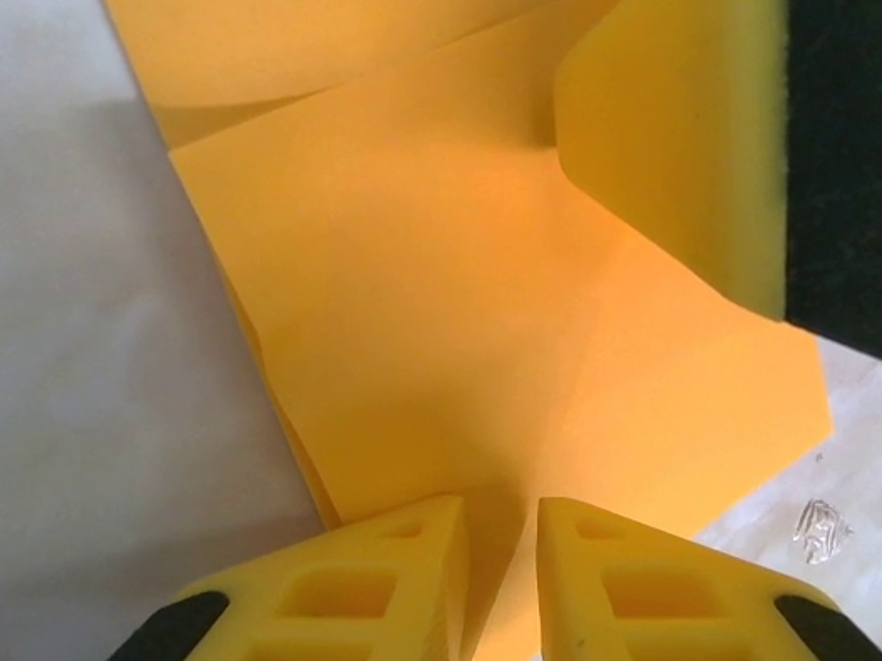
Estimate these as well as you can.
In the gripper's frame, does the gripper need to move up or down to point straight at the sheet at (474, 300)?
up
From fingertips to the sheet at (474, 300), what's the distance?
33 mm
